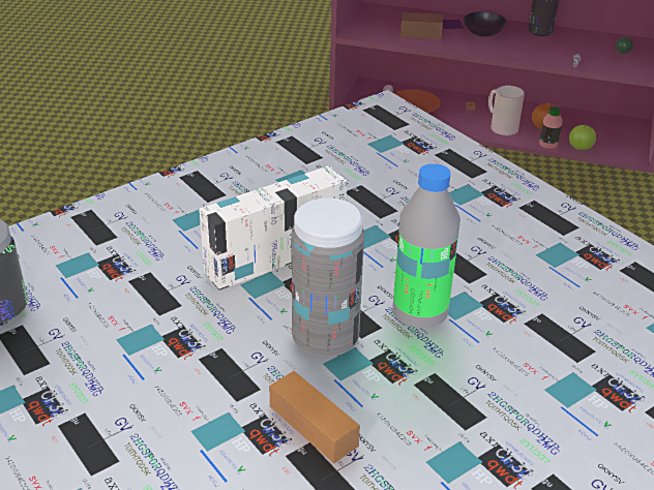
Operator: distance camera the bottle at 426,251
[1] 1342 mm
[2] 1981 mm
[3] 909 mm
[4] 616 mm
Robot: 3
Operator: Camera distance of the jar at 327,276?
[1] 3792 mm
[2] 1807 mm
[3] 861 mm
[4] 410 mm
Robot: 3
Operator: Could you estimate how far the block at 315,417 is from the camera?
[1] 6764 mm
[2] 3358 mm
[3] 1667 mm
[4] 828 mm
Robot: 4
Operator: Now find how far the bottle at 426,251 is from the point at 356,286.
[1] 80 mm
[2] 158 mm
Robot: 1
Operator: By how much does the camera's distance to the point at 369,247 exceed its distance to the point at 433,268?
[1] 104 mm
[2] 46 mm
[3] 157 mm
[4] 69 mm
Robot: 3
